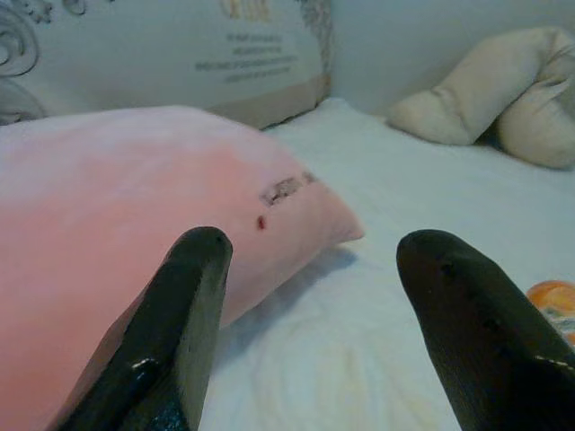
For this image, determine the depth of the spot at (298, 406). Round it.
Roughly 24 cm from the viewpoint.
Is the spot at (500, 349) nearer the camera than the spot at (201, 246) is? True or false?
true
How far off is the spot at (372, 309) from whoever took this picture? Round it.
Roughly 33 cm from the viewpoint.
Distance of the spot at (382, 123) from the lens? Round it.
It's about 99 cm away.
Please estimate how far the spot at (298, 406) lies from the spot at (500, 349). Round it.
It's about 21 cm.
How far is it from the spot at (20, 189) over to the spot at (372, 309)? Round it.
That's roughly 28 cm.
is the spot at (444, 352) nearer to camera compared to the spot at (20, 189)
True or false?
true
